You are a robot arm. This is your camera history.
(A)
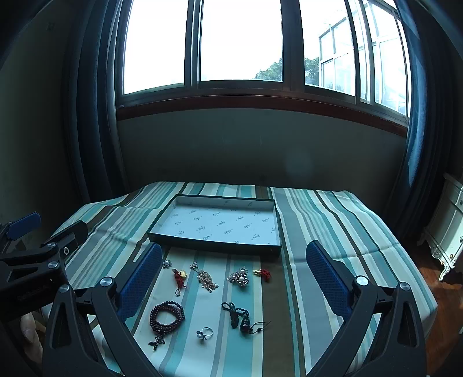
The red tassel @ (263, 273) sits 13.5 inches from the camera.
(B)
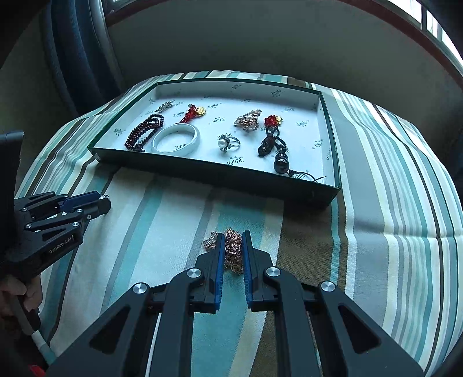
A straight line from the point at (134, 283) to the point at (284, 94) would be 13.8 inches long.
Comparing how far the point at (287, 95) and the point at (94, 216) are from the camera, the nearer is the point at (94, 216).
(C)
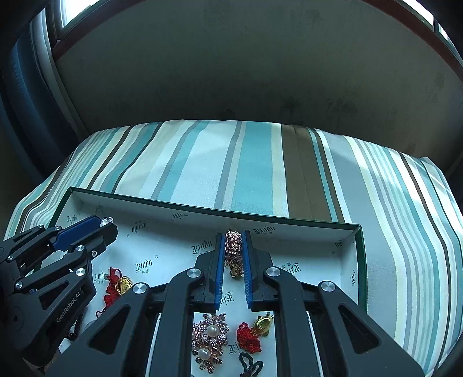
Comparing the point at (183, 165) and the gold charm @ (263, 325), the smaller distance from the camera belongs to the gold charm @ (263, 325).
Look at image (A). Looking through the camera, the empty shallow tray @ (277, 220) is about 18.7 inches away.
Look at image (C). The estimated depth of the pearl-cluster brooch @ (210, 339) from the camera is 3.6 inches.
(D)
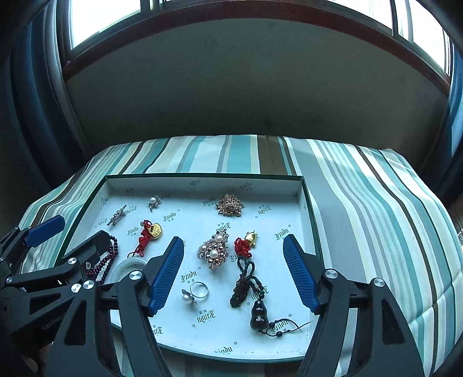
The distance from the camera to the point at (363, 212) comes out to 8.7 inches.
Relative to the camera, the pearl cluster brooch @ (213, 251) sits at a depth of 7.0 inches.
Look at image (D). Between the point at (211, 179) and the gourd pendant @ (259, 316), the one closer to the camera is the gourd pendant @ (259, 316).
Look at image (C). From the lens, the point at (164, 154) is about 9.3 inches away.
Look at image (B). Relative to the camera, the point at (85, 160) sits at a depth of 9.3 inches.
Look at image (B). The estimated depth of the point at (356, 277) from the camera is 4.8 inches.
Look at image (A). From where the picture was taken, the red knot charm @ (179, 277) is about 13.1 inches away.
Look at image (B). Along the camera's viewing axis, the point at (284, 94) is 10.6 inches out.
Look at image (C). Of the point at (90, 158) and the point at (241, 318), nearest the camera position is the point at (241, 318).
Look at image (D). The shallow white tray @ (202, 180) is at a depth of 9.9 inches.
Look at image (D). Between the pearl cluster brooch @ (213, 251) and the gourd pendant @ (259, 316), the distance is 3.2 inches.
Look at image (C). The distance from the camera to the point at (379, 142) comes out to 19.2 inches.
